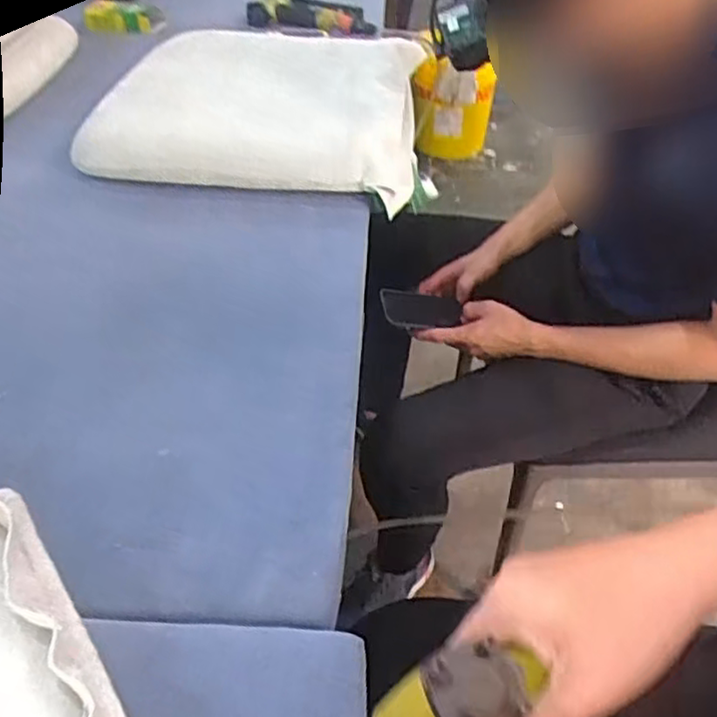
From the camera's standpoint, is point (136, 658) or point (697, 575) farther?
point (136, 658)

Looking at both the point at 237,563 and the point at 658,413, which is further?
the point at 658,413

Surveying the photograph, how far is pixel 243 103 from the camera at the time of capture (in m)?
0.994

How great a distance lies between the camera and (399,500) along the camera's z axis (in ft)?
3.243

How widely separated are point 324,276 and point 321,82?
36.6cm

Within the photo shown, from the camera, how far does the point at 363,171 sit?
0.861 m

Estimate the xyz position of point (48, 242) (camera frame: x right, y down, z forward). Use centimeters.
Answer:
(-36.7, -13.7, 82.7)

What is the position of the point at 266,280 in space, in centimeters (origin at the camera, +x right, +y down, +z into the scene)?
(-10.1, -8.6, 76.9)

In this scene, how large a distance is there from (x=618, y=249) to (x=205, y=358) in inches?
22.24

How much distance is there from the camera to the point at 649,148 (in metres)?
0.800

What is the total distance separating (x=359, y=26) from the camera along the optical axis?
138.6 cm

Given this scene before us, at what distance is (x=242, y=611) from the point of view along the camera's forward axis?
49.5 cm

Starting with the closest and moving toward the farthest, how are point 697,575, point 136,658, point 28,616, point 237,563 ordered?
point 697,575
point 28,616
point 136,658
point 237,563

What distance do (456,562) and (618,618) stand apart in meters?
1.163

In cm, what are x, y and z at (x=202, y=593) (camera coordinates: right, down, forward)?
(-11.2, 16.9, 50.2)

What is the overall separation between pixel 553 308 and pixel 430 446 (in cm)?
36.1

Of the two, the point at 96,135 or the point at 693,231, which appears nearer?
the point at 693,231

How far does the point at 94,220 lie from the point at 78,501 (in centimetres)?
43.1

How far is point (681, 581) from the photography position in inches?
13.32

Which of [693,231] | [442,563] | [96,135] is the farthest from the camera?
[442,563]

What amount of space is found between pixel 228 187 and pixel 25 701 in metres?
0.651

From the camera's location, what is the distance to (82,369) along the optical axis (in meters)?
0.664

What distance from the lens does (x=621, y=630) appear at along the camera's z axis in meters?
0.343
